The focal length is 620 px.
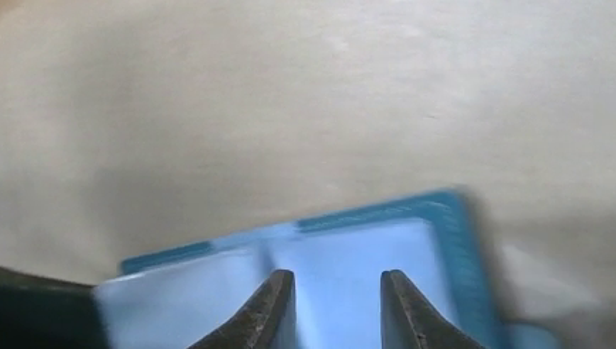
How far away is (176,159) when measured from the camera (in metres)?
0.229

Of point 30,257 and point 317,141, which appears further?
point 30,257

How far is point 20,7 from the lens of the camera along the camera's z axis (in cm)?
26.3

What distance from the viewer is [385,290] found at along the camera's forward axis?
129mm

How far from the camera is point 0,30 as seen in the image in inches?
10.88

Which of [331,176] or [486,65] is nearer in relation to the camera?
[486,65]

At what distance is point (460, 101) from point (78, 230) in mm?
192

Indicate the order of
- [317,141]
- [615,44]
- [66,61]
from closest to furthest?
[615,44], [317,141], [66,61]

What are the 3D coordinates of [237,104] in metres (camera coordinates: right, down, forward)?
(-0.022, -0.022, 0.204)

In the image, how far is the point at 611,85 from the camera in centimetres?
13.5

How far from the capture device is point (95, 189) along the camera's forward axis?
264 mm

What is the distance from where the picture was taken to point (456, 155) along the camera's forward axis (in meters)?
0.162

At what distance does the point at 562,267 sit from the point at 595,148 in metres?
0.031

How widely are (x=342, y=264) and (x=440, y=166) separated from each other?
0.045 metres

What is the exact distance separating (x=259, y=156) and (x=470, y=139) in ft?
0.242

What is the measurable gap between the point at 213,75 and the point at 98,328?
0.092 metres

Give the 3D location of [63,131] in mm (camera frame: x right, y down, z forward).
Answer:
(-103, -18, 267)

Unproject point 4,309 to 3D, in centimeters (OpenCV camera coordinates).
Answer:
(-10.0, 4.5, 20.7)

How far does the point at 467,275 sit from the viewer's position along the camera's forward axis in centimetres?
16.3

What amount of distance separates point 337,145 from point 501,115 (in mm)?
51

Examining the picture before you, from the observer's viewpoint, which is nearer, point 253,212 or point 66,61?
point 253,212

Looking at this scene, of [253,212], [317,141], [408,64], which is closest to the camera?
[408,64]

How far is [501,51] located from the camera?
0.487ft
